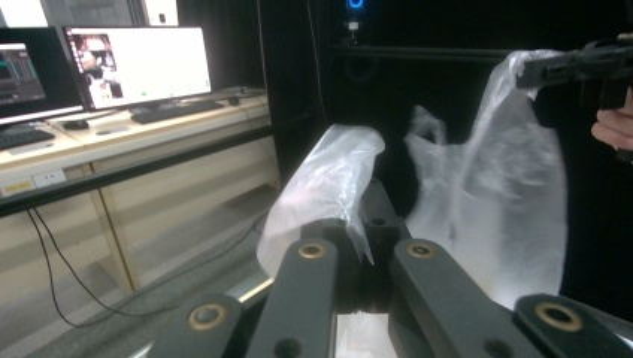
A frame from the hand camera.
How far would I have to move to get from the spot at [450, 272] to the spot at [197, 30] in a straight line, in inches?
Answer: That's roughly 77.7 inches.
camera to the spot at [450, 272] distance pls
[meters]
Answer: It's 0.065 meters away.
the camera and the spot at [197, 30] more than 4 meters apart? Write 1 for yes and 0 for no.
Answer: 0
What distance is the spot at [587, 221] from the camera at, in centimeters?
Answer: It's 109.2 centimeters away.
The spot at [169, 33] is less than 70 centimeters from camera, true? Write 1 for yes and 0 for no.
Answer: 0
